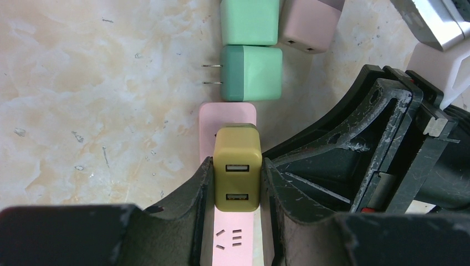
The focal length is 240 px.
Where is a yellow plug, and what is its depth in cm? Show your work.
Location: (237, 151)
Edges: (214, 167), (260, 167)
Apparent span = 260 - 214 = 46 px
Real span ≈ 2.4 cm
Distance from the camera = focal length × real span / apparent span = 240 × 2.4 / 46 = 12.5 cm
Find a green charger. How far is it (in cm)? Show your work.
Location: (250, 82)
Edges: (243, 45), (243, 101)
Apparent span = 101 - 45 = 56 px
Real span ≈ 4.0 cm
Distance from the camera = focal length × real span / apparent span = 240 × 4.0 / 56 = 17.1 cm
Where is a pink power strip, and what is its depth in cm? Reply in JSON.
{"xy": [232, 249], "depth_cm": 20.3}
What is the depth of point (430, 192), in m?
0.140
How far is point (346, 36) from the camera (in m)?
0.218
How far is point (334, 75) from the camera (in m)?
0.223
